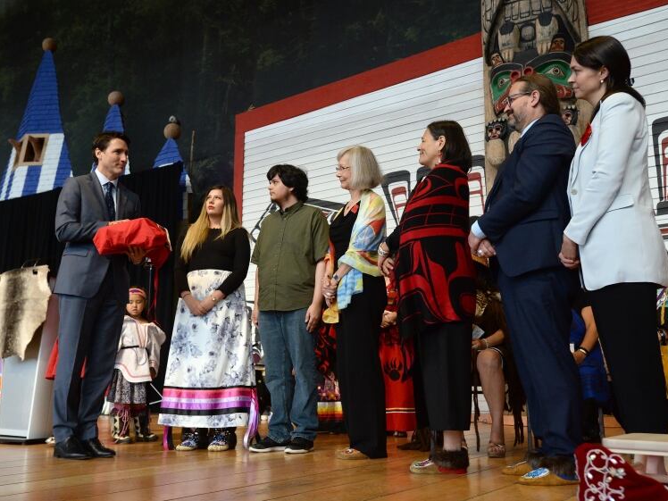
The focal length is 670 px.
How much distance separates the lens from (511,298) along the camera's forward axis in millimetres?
2149

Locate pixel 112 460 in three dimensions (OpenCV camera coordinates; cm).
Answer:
(-94, 89, 282)

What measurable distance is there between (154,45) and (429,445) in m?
6.74

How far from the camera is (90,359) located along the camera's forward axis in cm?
305

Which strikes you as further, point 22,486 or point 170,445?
point 170,445

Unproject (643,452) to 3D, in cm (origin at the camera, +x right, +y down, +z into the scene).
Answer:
(58, 38, 126)

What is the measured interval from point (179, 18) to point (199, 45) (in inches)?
22.8

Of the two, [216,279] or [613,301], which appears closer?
[613,301]

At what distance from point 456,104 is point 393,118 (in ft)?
2.24

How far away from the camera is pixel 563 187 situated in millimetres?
2149

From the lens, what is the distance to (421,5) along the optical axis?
617 cm

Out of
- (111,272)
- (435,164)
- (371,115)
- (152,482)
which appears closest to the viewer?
(152,482)

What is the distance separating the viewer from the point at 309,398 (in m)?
3.10

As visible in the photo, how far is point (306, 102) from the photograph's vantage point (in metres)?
6.87

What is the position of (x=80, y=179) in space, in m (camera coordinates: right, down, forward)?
(-1.18, -0.33, 3.12)

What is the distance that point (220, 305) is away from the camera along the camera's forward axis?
3.35 meters

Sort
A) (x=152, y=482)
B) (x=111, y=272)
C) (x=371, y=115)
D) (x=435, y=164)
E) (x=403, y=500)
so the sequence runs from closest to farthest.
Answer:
(x=403, y=500) < (x=152, y=482) < (x=435, y=164) < (x=111, y=272) < (x=371, y=115)

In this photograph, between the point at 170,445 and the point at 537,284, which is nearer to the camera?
the point at 537,284

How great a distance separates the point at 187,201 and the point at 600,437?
17.9 ft

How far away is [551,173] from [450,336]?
25.5 inches

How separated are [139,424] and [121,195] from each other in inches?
58.4

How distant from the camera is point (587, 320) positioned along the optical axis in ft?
10.5

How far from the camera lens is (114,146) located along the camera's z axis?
317 centimetres
